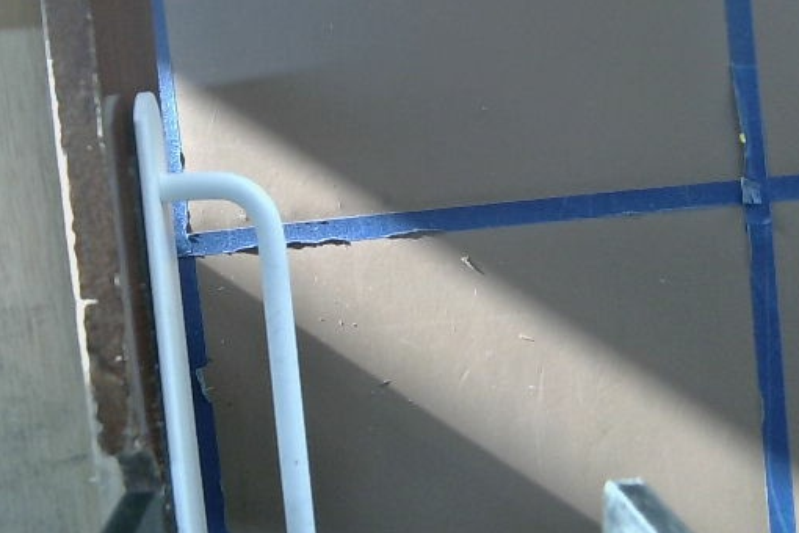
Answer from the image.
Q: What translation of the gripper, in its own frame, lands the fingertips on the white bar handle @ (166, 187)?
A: left 4.9 cm, up 6.8 cm and forward 1.8 cm
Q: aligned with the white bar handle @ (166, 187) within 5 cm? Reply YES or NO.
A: NO
